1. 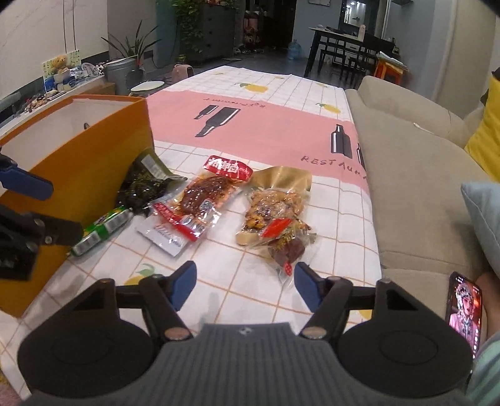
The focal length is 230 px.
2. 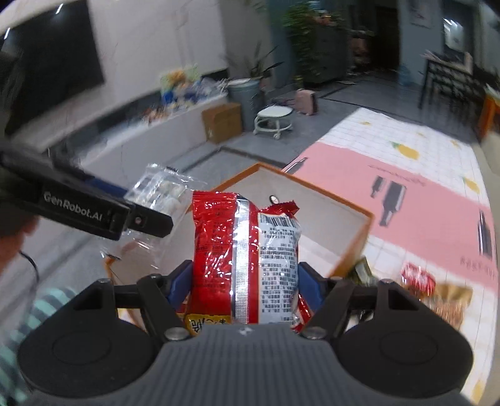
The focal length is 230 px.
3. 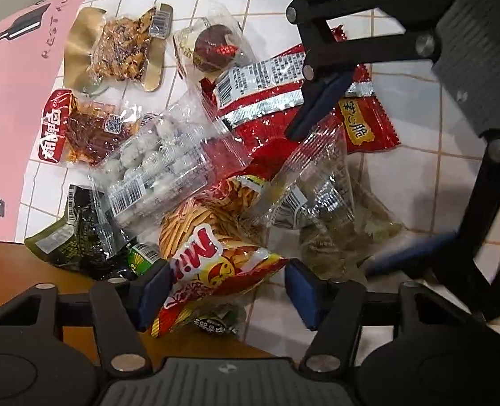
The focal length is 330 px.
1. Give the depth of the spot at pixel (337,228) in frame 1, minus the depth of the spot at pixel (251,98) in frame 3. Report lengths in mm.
61mm
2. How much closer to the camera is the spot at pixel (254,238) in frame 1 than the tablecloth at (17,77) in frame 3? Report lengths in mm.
88mm
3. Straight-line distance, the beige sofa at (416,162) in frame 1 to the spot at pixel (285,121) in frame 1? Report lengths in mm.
About 310mm
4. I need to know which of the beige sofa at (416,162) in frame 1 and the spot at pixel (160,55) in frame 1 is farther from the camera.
The spot at pixel (160,55) in frame 1
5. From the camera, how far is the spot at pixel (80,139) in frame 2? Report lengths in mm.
About 1281mm
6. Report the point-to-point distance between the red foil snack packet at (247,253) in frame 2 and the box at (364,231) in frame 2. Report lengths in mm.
About 207mm
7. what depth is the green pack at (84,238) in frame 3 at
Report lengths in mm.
About 219mm
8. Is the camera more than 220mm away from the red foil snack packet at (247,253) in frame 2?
No
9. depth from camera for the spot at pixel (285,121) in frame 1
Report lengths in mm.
About 469mm
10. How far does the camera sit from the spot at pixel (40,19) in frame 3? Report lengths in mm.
About 324mm
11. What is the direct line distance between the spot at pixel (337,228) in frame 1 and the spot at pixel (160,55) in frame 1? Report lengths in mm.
About 2950mm
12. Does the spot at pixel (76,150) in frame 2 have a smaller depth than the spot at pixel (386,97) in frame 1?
No
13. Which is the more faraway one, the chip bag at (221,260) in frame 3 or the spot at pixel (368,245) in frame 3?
The spot at pixel (368,245) in frame 3
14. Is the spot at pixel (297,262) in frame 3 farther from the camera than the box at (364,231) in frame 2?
No
